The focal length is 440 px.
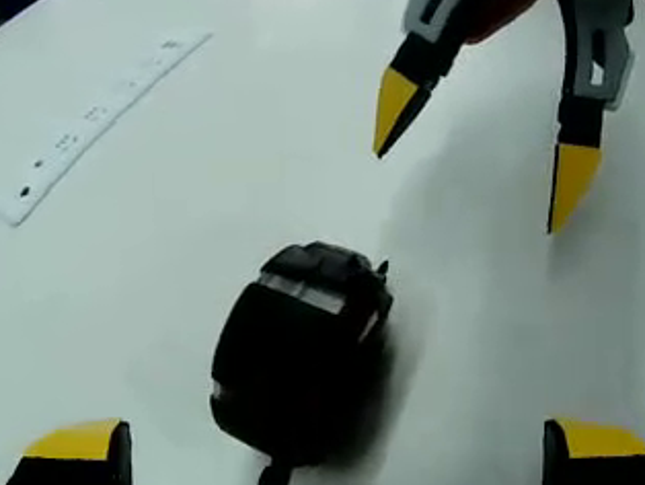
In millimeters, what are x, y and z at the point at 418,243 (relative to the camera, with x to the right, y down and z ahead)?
(56, 1, 252)

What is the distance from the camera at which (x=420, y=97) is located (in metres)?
0.214

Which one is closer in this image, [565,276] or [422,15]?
[422,15]

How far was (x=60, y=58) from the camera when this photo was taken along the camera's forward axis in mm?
470

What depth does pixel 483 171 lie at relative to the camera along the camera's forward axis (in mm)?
282

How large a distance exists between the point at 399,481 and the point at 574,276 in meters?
0.153

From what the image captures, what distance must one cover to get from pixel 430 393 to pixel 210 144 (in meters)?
0.236

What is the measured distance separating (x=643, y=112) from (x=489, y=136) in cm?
18.1

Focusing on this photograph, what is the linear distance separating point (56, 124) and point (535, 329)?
1.467 ft

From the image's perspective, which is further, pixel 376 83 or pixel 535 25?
pixel 535 25

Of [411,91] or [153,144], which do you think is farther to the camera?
[153,144]

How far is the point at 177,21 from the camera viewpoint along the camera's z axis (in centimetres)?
47.9

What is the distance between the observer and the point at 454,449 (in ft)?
0.594

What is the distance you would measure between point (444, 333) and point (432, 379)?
0.026 metres

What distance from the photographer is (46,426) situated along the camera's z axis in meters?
0.198

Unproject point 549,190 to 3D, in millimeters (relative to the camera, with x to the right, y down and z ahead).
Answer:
(154, -34, 267)

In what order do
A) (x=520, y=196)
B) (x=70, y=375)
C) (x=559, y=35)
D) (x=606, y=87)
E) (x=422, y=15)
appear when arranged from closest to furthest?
(x=606, y=87) → (x=422, y=15) → (x=70, y=375) → (x=520, y=196) → (x=559, y=35)

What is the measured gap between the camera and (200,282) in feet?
0.815

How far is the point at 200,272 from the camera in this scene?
25.3 centimetres

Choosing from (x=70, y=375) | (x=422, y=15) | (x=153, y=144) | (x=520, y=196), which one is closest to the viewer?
(x=422, y=15)

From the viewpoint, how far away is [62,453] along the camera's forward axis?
0.248 feet

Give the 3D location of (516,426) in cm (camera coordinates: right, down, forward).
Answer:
(9.1, 9.1, 18.3)

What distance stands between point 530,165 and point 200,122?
0.856 ft
